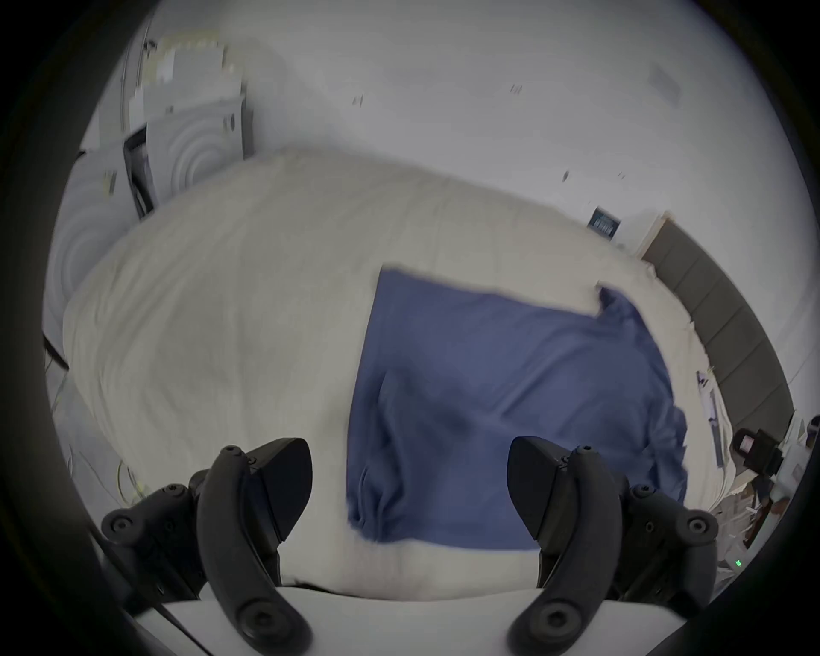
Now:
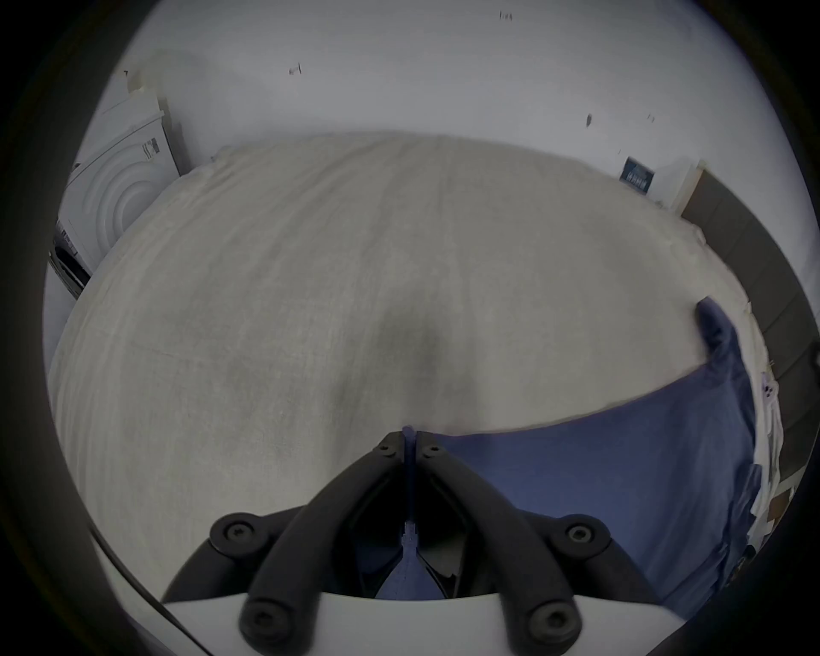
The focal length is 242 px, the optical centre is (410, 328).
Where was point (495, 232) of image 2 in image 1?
[458, 230]
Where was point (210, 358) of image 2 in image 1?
[320, 244]
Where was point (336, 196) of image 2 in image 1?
[382, 200]
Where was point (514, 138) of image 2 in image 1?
[504, 185]
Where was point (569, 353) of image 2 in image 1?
[479, 272]
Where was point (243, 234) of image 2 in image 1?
[331, 205]
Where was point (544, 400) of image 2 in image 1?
[461, 280]
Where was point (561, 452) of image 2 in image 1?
[466, 295]
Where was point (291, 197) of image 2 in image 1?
[356, 195]
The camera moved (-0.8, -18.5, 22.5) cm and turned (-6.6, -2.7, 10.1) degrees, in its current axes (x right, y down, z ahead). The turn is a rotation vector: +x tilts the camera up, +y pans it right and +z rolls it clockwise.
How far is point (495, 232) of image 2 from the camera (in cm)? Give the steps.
Same point in image 1: (458, 230)
Lens distortion: too large to triangulate
Estimated depth: about 23.6 cm
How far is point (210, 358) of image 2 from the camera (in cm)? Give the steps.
Same point in image 1: (320, 244)
Lens distortion: too large to triangulate
Estimated depth: about 14.7 cm
